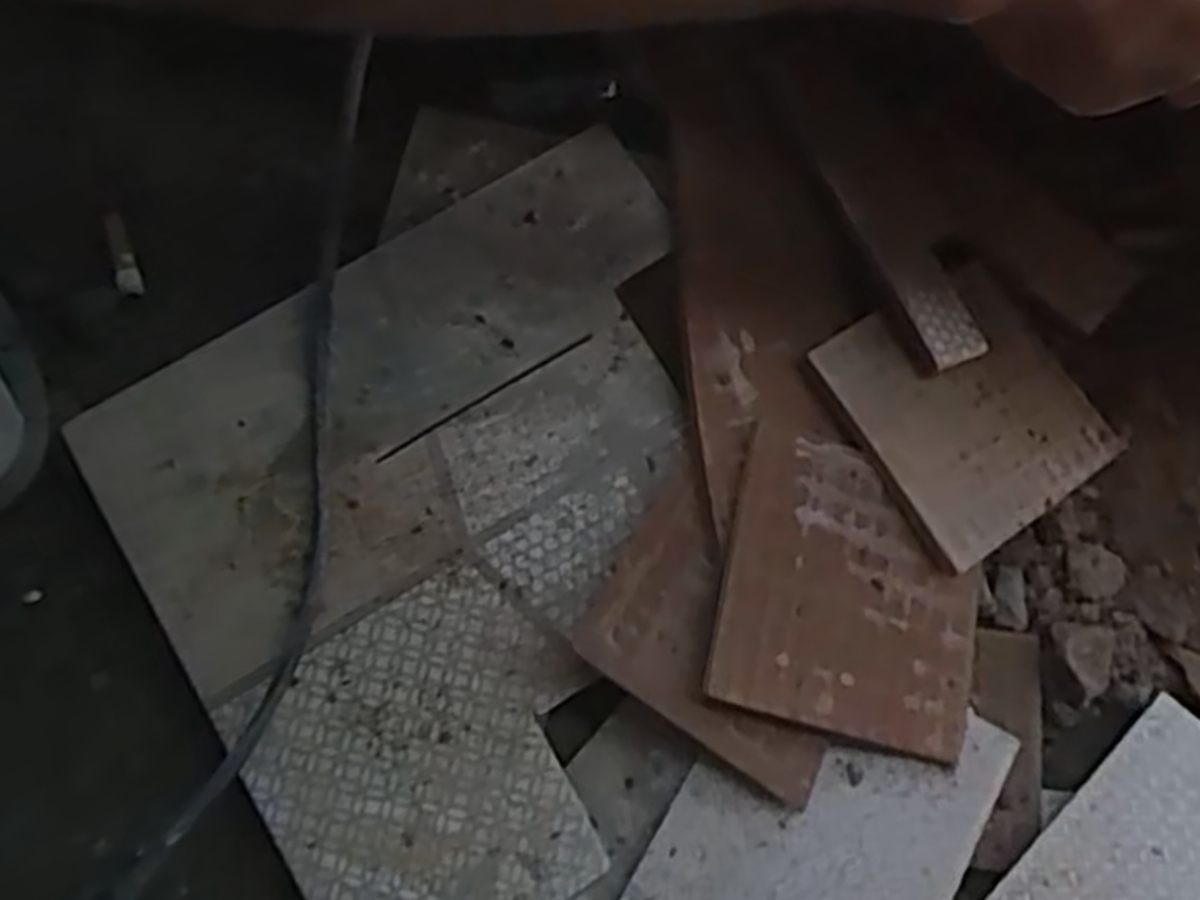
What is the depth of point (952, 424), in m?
0.407
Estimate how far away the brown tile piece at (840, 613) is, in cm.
38.4
